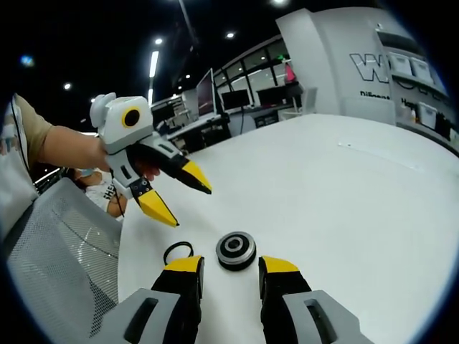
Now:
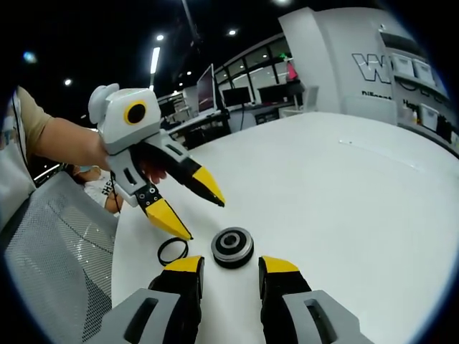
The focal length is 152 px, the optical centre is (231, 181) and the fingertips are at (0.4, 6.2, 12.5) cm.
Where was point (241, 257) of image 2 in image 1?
[245, 260]
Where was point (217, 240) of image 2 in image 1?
[222, 244]
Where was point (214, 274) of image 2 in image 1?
[218, 276]
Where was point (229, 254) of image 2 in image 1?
[233, 257]
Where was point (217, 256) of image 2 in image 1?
[222, 259]
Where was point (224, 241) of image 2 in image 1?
[228, 244]
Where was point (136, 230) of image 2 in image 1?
[140, 233]
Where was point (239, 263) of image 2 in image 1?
[242, 265]
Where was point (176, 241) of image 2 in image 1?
[181, 246]
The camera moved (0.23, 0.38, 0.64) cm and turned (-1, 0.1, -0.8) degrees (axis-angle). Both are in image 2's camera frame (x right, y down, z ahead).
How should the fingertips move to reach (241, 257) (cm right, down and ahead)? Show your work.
In image 1: (245, 260)
Lens distortion: small
With the camera's turn undone = (245, 260) rotated by (1, -0.1, 0.8) degrees = (244, 257)
Parallax in x = 244 - 241 = 3 px, too small to triangulate
Depth by eye ≈ 12.8 cm
Right of the camera ≈ 1.0 cm
Down from the camera ≈ 7.0 cm
From the fingertips = (right, down, depth) - fingertips = (1.0, 7.0, 12.8) - (0.4, 6.2, 12.5) = (0.6, 0.8, 0.3) cm
If I closed now, would that point be between the fingertips? yes
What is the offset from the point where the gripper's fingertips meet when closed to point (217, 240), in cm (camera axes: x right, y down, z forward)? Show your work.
In image 1: (222, 244)
Lens distortion: small
With the camera's turn undone = (222, 244) rotated by (1, -0.1, 0.8) degrees = (221, 241)
Parallax in x = 221 - 217 = 4 px, too small to triangulate
Depth by eye ≈ 14.9 cm
Right of the camera ≈ -1.4 cm
Down from the camera ≈ 6.1 cm
From the fingertips = (right, down, depth) - fingertips = (-1.4, 6.1, 14.9) - (0.4, 6.2, 12.5) = (-1.8, -0.1, 2.4) cm
If I closed now, would that point be between the fingertips? no
